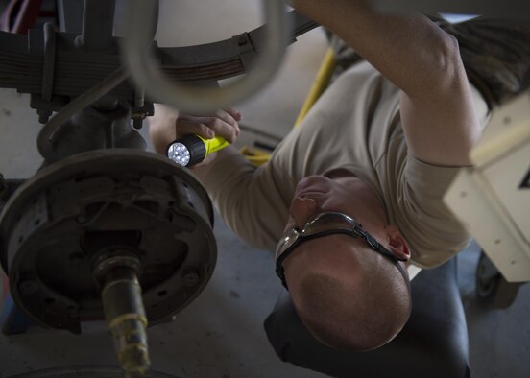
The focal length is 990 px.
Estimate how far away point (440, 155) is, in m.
1.568
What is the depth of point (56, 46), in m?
1.303
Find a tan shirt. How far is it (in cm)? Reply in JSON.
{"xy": [356, 151], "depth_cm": 185.9}
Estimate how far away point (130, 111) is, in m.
1.332
